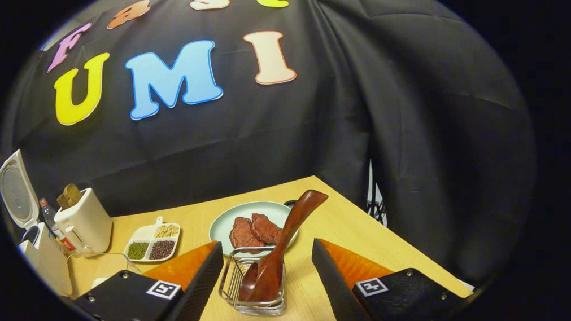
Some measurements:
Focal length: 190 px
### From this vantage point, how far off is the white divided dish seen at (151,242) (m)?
0.299 m

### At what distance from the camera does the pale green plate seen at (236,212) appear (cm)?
42.6 cm

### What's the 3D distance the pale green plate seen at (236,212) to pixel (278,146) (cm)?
32.3 cm

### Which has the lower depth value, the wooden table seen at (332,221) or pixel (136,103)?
the wooden table seen at (332,221)

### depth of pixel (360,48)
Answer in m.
0.585 m

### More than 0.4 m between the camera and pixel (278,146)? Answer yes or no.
yes

